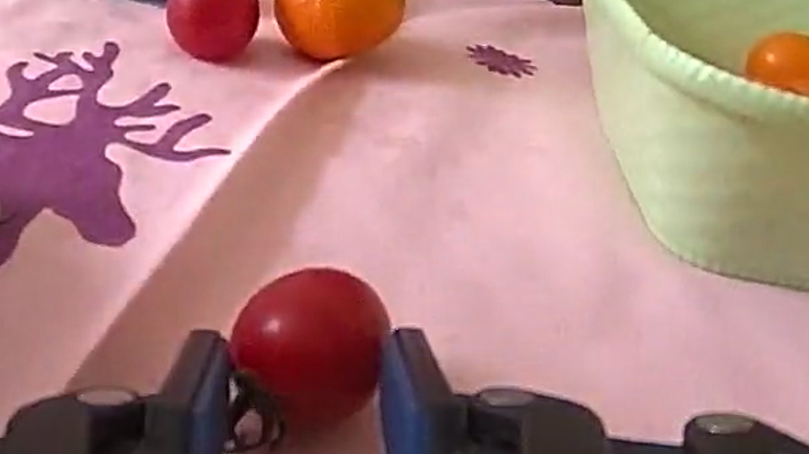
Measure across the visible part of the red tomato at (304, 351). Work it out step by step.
Actual size ≈ 2.2 cm
Opposite edges: (263, 389), (373, 290)
Size in pixels = sqrt((373 - 263)^2 + (389 - 290)^2) = 148 px
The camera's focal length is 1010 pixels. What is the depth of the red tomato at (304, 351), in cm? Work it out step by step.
Distance from the camera = focal length * actual size / size in pixels = 1010 * 2.2 / 148 = 15.0 cm
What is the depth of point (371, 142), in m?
0.273
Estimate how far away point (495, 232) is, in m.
0.238
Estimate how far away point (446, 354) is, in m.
0.194
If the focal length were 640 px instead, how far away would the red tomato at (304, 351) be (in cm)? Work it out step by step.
Distance from the camera = focal length * actual size / size in pixels = 640 * 2.2 / 148 = 9.5 cm
